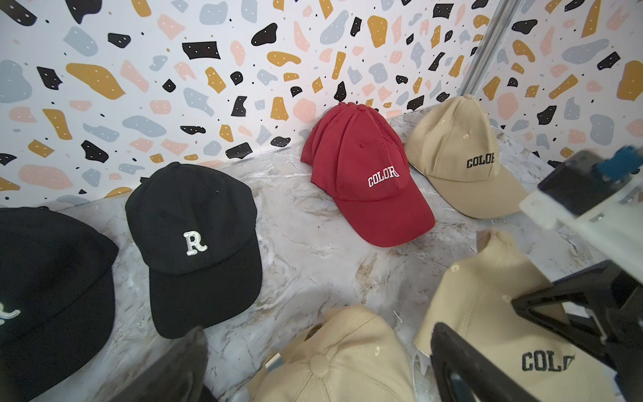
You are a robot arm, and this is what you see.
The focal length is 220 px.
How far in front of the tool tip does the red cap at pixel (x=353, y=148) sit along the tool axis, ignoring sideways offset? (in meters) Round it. About 0.32 m
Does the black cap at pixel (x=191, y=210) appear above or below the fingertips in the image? Above
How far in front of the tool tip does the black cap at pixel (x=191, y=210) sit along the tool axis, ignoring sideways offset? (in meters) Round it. About 0.22 m
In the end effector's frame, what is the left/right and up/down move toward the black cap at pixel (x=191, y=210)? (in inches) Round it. 7 in to the left, 2 in down
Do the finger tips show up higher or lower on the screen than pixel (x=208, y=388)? Higher
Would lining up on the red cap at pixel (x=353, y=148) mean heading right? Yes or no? Yes
